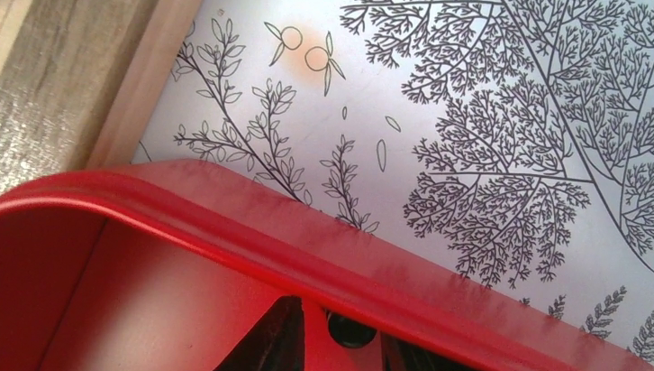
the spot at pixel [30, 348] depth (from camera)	10 cm.
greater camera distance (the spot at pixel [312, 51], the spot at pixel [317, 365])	The spot at pixel [312, 51].
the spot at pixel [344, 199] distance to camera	11 cm.
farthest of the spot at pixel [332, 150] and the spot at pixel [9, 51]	The spot at pixel [332, 150].
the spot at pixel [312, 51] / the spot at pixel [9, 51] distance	7 cm.
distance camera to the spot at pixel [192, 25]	11 cm.
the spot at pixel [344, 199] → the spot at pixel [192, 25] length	6 cm.
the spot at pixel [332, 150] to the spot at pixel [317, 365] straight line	6 cm.
